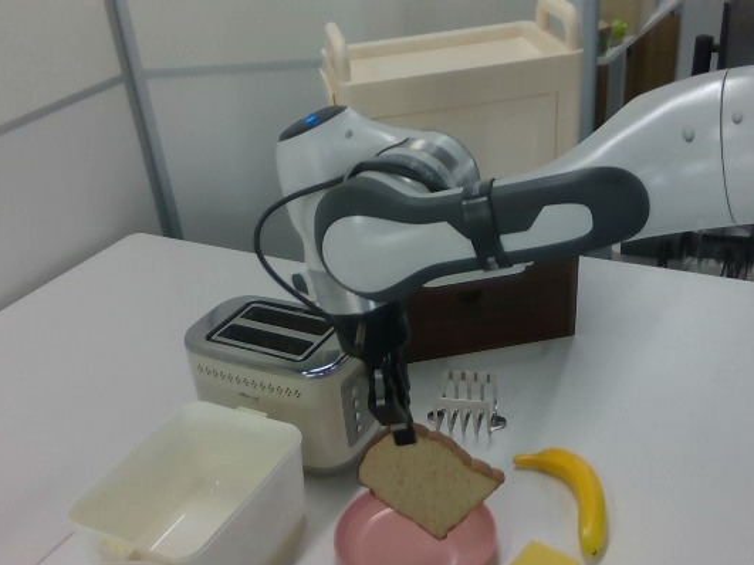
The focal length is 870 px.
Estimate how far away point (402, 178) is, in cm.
68.0
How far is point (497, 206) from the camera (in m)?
0.62
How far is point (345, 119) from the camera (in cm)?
74.5
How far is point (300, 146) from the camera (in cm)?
74.3
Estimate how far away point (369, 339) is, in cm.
83.6
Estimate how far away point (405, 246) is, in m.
0.65
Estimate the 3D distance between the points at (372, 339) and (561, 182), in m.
0.29
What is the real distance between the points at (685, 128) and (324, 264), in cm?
28.3
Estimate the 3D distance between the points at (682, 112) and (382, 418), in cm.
41.6
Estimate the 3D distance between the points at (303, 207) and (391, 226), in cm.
14.8
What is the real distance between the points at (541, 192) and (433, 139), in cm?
16.3
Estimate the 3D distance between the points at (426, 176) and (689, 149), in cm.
20.4
